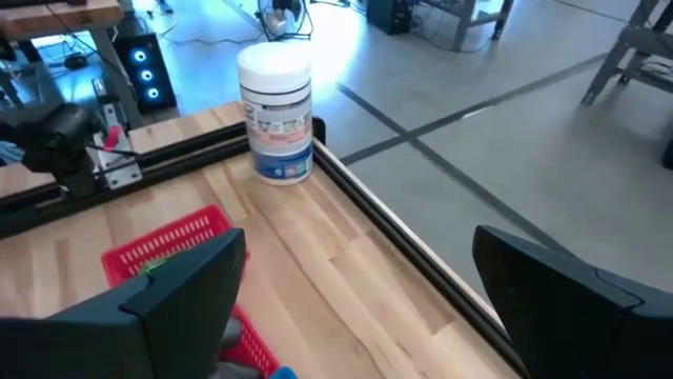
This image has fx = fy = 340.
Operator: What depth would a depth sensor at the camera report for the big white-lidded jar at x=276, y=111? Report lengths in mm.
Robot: 490
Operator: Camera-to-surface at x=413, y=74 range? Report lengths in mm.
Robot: 2946
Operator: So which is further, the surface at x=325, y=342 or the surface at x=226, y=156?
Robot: surface at x=226, y=156
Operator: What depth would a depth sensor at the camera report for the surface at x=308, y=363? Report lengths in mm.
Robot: 394
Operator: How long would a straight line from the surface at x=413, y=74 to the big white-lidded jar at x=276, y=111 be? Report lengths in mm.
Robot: 2717
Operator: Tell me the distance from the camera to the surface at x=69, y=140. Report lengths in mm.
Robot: 464
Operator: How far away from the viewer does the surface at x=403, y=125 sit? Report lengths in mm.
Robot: 2387
